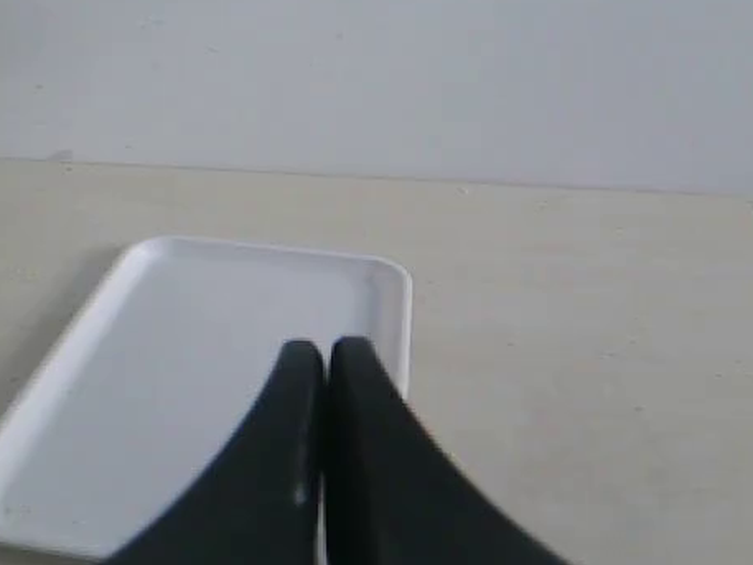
Q: in the gripper's frame, how should the end effector translate to align with the tray located at (x=163, y=396)? Tell me briefly.
Answer:
Move 3in left and 7in down.
Report the distance the tray located at (x=163, y=396) lies ahead of the fingertips along the gripper's heading. Tell me briefly.
Answer:
11in or so.
